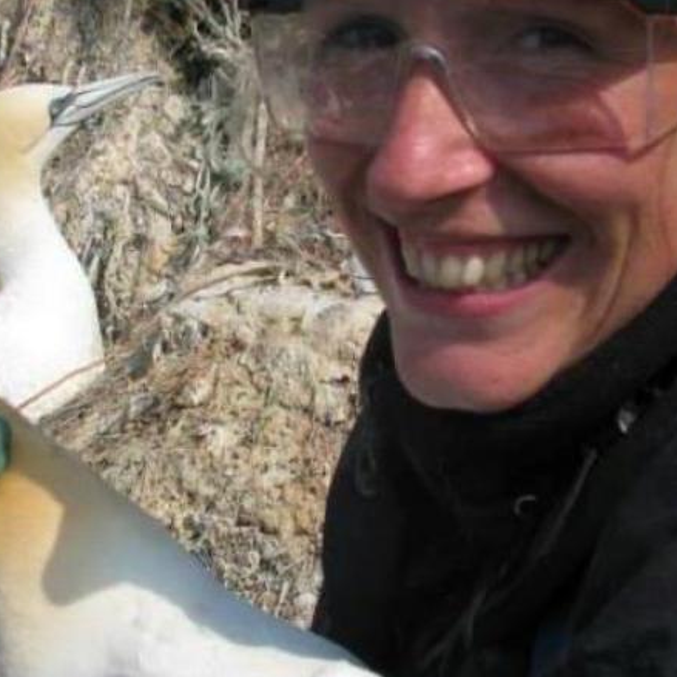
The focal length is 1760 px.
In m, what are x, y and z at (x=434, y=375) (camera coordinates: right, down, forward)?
(0.07, 0.03, 1.31)

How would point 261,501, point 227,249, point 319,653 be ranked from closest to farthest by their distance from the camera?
point 319,653 → point 261,501 → point 227,249

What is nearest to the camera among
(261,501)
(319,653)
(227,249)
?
(319,653)

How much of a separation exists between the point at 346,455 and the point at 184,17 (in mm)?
4321

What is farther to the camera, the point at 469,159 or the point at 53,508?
the point at 53,508

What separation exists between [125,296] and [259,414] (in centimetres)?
171

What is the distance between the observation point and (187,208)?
5377 millimetres

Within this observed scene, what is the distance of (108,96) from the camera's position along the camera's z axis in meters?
5.36

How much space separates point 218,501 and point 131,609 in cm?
201

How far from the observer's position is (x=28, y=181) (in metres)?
5.17

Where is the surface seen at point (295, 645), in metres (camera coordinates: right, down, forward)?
(-0.04, 0.28, 1.61)

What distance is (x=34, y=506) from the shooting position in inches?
65.4

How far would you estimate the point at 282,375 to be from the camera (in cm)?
389

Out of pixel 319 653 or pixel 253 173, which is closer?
pixel 319 653

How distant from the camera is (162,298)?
17.2 feet

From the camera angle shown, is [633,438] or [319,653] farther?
[319,653]

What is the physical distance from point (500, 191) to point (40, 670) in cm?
67

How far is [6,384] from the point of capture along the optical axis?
477cm

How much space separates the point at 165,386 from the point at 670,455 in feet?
9.79

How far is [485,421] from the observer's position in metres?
1.34

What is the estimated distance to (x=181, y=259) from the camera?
208 inches

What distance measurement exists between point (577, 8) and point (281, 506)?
8.01 ft

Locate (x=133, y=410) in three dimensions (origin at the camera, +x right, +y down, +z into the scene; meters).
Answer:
(-0.48, 0.17, 4.08)
